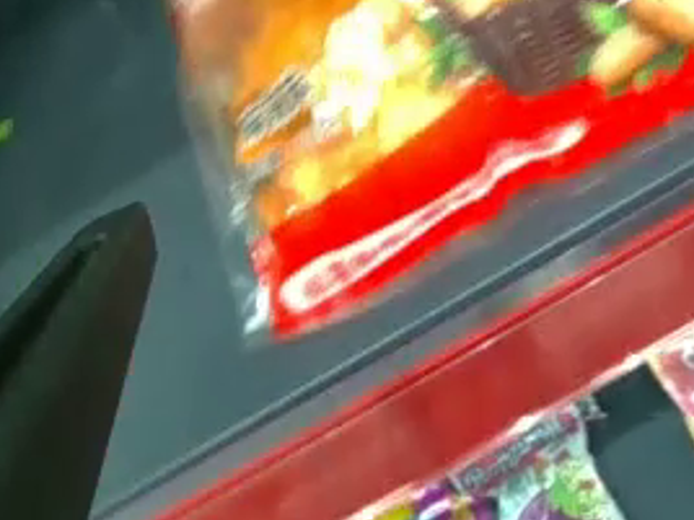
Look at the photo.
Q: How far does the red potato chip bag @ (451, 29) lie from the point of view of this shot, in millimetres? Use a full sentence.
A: The camera is separated from the red potato chip bag @ (451, 29) by 238 millimetres.
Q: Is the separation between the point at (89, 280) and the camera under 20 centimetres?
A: yep
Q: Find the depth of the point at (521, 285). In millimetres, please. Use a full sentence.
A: Seen from the camera, the point at (521, 285) lies at a depth of 247 millimetres.
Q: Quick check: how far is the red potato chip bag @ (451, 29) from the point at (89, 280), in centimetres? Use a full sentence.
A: As the crow flies, the red potato chip bag @ (451, 29) to the point at (89, 280) is 15.8 centimetres.
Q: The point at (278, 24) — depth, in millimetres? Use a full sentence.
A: The point at (278, 24) appears at a camera distance of 261 millimetres.
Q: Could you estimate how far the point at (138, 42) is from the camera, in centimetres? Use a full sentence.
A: The distance between the lens and the point at (138, 42) is 39.8 centimetres.
